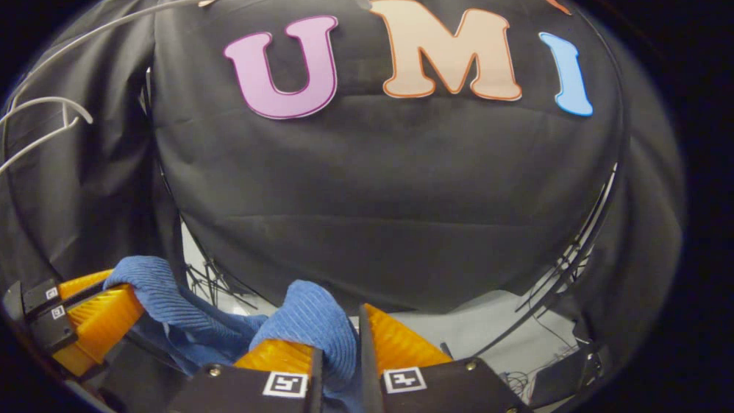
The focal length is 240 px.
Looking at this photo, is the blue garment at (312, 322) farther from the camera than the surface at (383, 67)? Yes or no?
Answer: no
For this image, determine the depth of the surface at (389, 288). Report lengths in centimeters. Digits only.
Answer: 83
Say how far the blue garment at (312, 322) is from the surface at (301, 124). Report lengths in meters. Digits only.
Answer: 0.53
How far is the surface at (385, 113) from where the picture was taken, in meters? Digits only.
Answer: 0.49
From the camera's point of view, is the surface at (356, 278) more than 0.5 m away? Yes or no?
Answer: yes
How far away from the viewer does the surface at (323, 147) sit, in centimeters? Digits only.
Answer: 55
